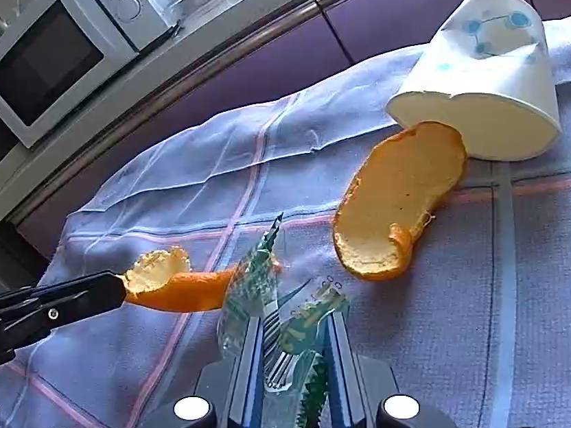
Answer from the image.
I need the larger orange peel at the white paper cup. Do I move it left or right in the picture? Right
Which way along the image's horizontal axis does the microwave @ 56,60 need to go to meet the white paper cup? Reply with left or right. Right
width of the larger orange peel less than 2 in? Yes
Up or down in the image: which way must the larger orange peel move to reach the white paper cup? Up
